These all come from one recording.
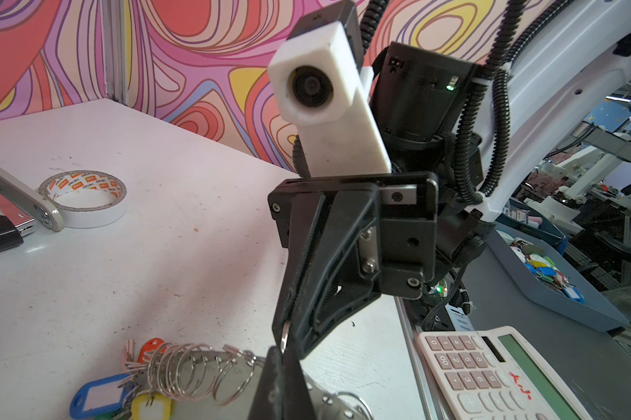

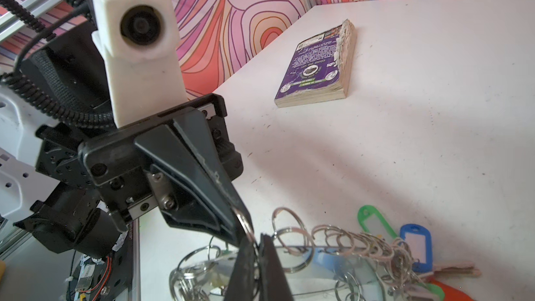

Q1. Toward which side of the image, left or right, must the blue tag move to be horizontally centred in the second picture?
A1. Left.

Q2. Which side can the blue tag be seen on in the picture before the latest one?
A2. Left.

